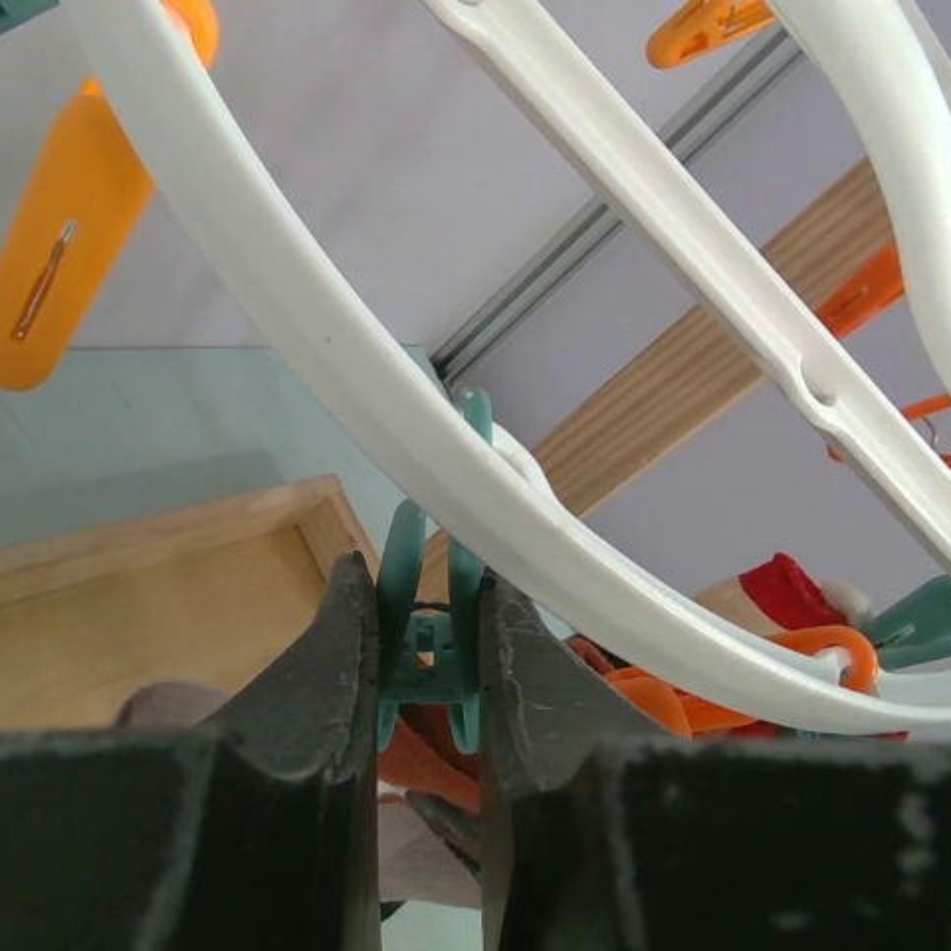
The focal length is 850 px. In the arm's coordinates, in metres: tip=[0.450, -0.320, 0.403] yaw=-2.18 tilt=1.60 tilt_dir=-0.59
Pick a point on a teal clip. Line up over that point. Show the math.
Teal clip: at (415, 629)
Where the gripper would land: left of the picture
Gap right in the picture ≈ -0.020 m, ignoring height (the point only appears right of the landing spot because of the viewpoint)
Gap up in the picture ≈ -0.029 m
Picture right, in the arm's axes = (cos(yaw), sin(yaw)) = (cos(-2.18), sin(-2.18)) = (-0.572, -0.820)
Picture up, in the arm's axes = (-sin(yaw), cos(yaw)) = (0.820, -0.572)
Move = gap right * picture right + gap up * picture up = -0.020 * (-0.572, -0.820) + (-0.029) * (0.820, -0.572) = (-0.012, 0.033) m
Target = tip + move = (0.450, -0.320) + (-0.012, 0.033) = (0.438, -0.287) m
Length of the move = sqrt((-0.012)^2 + 0.033^2) = 0.035 m
Lined up before moving (within 0.02 m)? 0.035 >= 0.02, so no
